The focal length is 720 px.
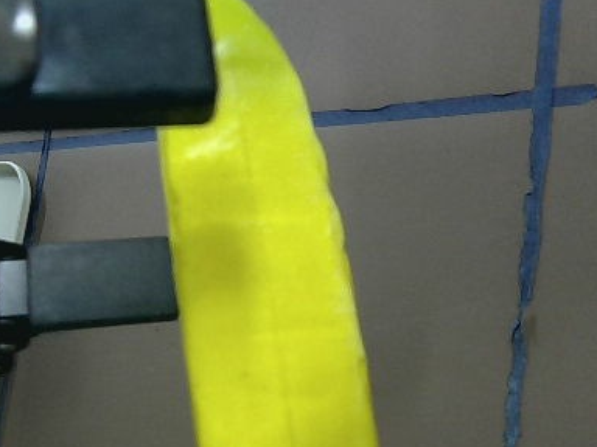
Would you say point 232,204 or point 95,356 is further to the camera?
point 95,356

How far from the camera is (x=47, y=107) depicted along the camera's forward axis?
0.132 metres

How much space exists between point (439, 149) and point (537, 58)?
0.065 metres

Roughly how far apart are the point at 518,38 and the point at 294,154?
27.5cm

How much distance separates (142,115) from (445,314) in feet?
0.876

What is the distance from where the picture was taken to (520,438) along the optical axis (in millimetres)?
340

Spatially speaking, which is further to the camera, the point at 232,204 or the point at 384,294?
the point at 384,294

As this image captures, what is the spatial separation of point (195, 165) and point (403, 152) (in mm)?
274

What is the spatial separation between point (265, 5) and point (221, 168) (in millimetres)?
368

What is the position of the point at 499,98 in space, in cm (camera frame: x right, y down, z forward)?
(10.3, -6.4, 38.2)

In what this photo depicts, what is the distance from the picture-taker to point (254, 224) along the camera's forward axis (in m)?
0.140

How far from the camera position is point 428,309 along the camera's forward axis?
0.378 m

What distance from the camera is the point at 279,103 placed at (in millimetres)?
150

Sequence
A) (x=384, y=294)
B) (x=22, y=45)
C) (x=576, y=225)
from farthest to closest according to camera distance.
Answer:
(x=384, y=294), (x=576, y=225), (x=22, y=45)

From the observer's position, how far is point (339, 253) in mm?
142

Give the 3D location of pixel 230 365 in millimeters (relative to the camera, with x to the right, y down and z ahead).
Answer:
(-13, 27, 134)

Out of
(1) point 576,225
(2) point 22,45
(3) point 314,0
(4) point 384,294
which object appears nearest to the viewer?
(2) point 22,45

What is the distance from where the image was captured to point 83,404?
0.504 m

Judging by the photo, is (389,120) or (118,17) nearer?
(118,17)

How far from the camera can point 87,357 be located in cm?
51.1

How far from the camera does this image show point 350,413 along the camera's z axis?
0.430 ft

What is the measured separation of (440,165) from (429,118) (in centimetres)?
2.8

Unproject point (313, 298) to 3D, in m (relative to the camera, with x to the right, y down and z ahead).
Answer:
(0.003, 0.014, 0.137)
